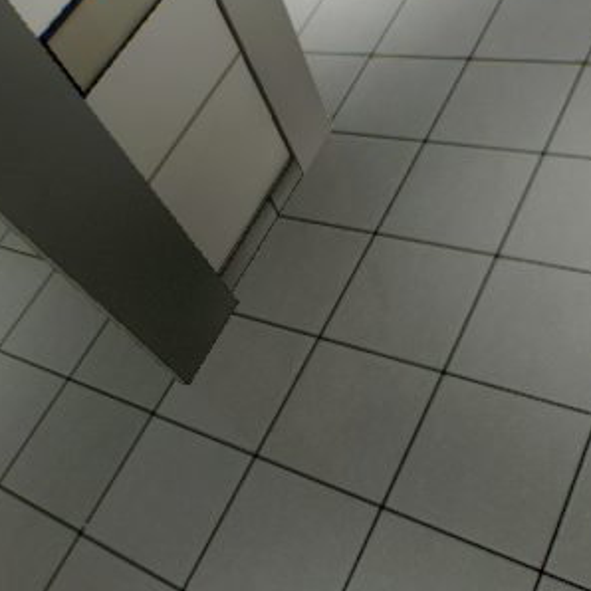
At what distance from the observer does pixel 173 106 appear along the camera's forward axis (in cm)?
226

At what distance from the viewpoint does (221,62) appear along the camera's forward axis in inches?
94.9

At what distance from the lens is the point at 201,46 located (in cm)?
232

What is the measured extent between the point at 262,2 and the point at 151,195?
2.89 ft

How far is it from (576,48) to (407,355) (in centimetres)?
157

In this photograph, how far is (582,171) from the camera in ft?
7.78

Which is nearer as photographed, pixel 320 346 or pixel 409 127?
pixel 320 346

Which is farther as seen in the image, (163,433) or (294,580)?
(163,433)

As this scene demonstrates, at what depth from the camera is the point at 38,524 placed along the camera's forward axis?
234 cm

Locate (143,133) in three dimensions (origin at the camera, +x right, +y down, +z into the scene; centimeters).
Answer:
(-48, -50, 218)

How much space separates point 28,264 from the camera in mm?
3277

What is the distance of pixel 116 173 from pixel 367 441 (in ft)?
3.75

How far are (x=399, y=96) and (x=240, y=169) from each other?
0.88 meters

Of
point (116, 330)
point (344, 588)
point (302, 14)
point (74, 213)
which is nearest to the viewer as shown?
point (344, 588)

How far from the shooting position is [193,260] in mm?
2358

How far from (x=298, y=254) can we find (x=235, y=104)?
1.99 feet

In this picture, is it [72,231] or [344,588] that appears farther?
[72,231]

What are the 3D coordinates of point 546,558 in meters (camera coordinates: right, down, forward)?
(0.70, 0.73, 1.64)

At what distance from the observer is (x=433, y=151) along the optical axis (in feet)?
8.89

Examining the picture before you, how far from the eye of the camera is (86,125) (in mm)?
1909

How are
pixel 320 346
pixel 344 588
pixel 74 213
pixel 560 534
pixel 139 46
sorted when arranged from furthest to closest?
1. pixel 320 346
2. pixel 139 46
3. pixel 74 213
4. pixel 344 588
5. pixel 560 534

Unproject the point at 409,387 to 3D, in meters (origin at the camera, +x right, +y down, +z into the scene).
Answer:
(0.39, 0.32, 2.11)

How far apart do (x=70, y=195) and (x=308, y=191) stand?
1.19 m
